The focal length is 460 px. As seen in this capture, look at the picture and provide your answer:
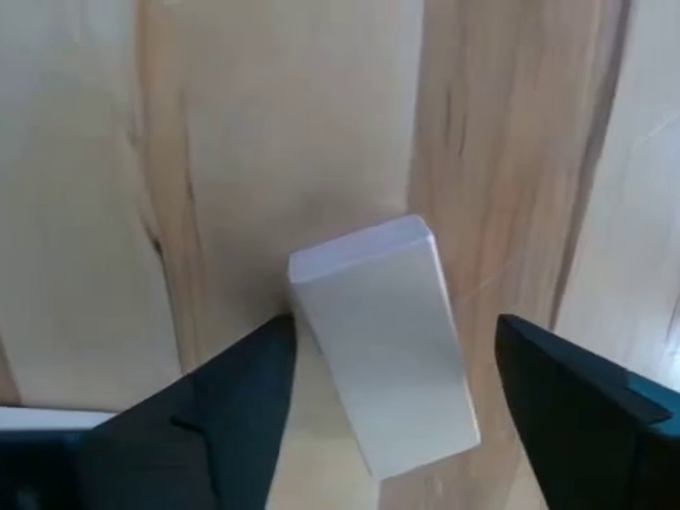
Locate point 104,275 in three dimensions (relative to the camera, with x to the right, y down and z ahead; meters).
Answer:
(-0.047, 0.004, 0.092)

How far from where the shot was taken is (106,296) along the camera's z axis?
94 millimetres

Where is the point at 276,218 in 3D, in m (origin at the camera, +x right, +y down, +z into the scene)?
(-0.013, -0.007, 0.093)

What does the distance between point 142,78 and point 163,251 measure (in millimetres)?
32

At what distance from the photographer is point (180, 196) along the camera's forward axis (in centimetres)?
8.8

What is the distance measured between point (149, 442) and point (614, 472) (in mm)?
61

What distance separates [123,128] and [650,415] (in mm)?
93

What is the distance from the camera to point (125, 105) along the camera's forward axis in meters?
0.08

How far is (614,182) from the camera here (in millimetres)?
101

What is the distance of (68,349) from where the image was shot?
0.319 ft

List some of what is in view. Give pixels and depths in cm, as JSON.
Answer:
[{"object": "pale tan block", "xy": [386, 347], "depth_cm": 9.8}]

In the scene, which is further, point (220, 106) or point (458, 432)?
point (458, 432)

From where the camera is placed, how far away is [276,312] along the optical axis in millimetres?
102

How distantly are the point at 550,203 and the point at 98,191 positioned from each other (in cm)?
9.3

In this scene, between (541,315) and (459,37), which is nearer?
(459,37)

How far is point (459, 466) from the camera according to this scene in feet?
0.43

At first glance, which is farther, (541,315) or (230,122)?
(541,315)

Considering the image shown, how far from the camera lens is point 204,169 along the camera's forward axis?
0.09 metres
